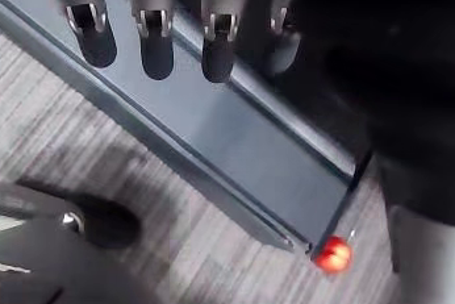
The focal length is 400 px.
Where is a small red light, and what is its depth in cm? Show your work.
Position in the image: (335, 257)
Opposite edges: (324, 272), (347, 242)
Apparent span = √((347 - 324)² + (272 - 242)²) = 38 px
Physical span ≈ 6.1 cm
Depth = focal length · physical span / apparent span = 400 · 6.1 / 38 = 64.2 cm
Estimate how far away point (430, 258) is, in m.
0.087
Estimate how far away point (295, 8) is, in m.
0.070
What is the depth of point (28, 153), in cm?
56.3
